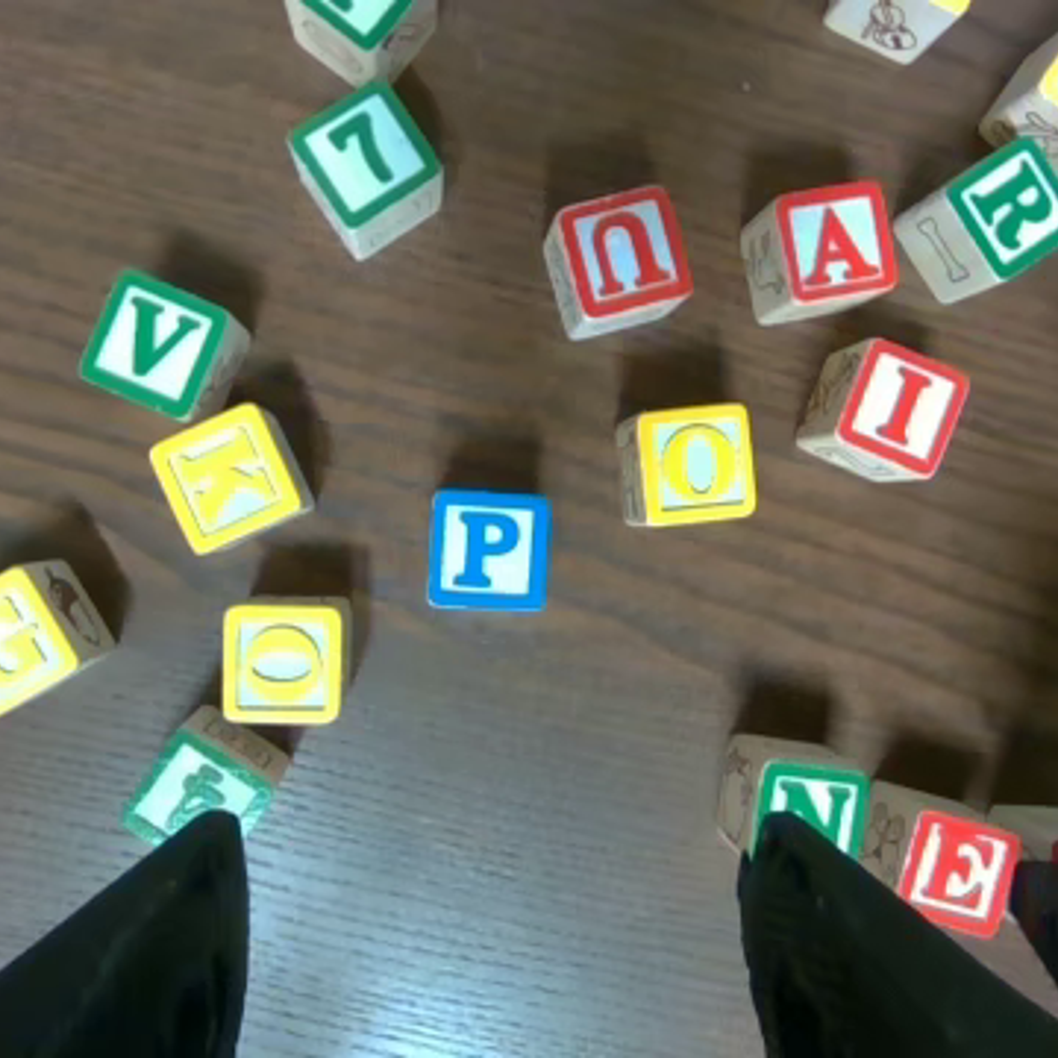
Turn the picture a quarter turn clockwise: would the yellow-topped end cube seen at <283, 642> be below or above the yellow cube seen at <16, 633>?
below
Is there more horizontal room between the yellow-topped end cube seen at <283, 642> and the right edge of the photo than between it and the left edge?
yes
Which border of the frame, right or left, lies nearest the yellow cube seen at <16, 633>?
left
